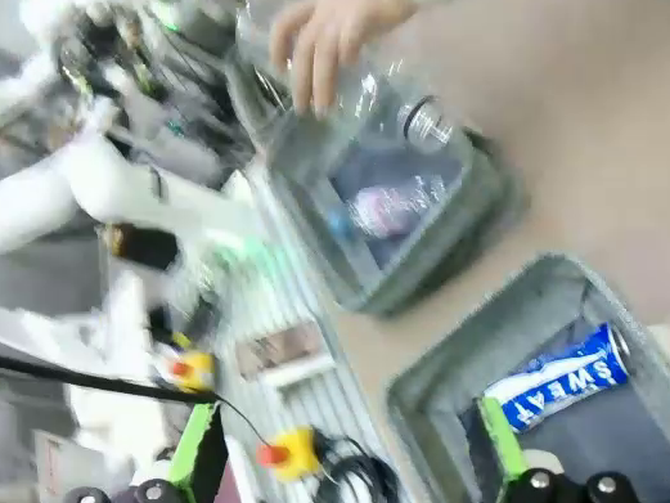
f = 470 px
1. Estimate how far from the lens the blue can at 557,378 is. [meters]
0.335 meters.
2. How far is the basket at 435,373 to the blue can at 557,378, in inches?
Just about 4.9 inches.
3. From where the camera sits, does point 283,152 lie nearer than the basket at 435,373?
No
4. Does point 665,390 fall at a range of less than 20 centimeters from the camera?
No
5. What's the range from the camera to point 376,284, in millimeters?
It's 455 millimeters away.
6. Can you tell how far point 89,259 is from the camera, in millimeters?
Looks like 3653 millimeters.
